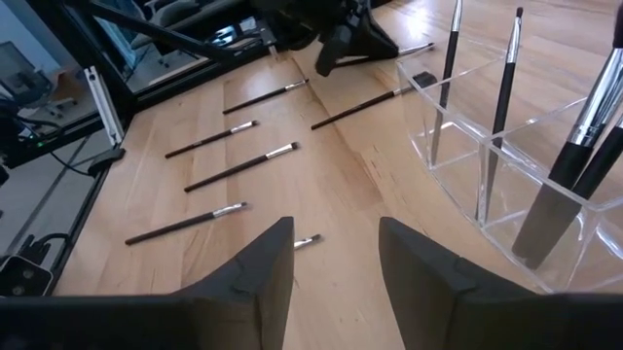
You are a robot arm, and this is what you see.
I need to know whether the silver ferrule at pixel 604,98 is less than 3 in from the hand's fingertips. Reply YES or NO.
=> NO
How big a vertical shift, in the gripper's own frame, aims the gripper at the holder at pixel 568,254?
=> 1.9 in down
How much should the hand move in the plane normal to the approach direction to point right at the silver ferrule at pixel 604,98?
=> 5.2 in right / 1.5 in up
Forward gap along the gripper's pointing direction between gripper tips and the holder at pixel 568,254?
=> around 2.2 in
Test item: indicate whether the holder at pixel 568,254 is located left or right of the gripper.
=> right
